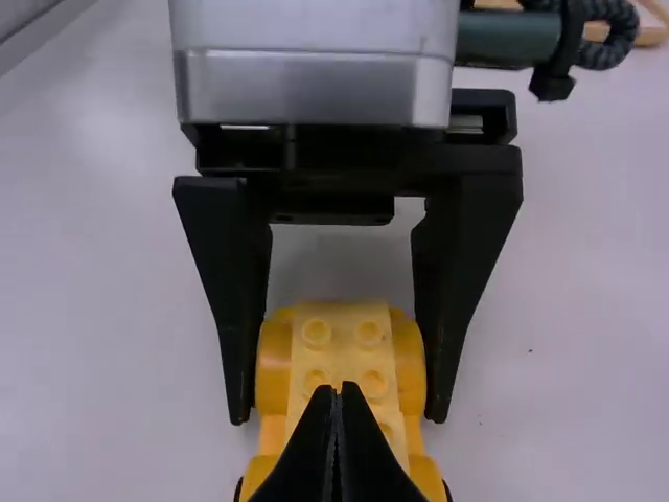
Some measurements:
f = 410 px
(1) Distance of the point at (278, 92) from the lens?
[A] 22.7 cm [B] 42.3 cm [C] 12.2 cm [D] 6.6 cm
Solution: D
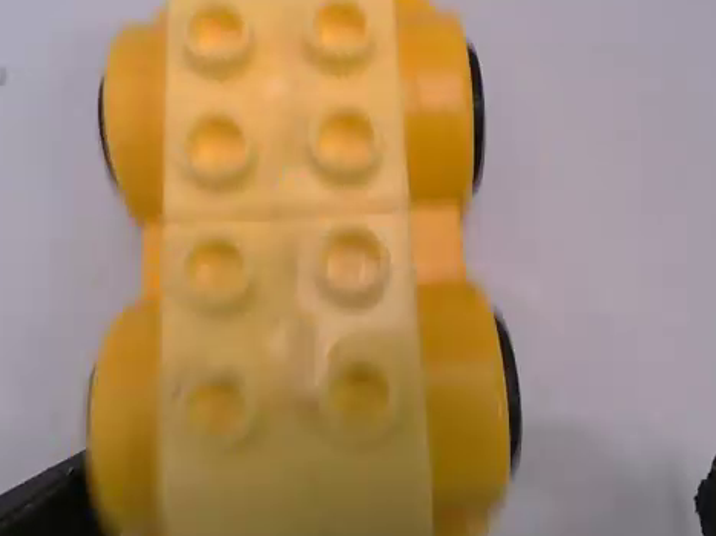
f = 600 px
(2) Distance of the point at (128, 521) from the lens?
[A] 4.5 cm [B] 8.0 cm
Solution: B
